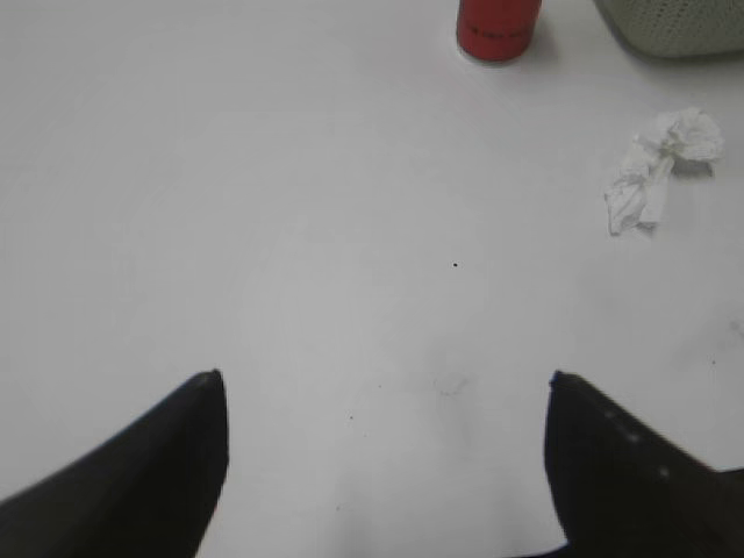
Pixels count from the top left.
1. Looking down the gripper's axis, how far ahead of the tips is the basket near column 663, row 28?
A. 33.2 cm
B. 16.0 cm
A. 33.2 cm
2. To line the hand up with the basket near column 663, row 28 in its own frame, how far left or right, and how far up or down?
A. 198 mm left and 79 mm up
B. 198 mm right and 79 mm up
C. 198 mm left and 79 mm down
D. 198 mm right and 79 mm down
B. 198 mm right and 79 mm up
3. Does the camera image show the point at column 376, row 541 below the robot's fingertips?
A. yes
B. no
A. yes
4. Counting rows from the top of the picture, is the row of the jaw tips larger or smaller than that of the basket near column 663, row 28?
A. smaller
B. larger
B. larger
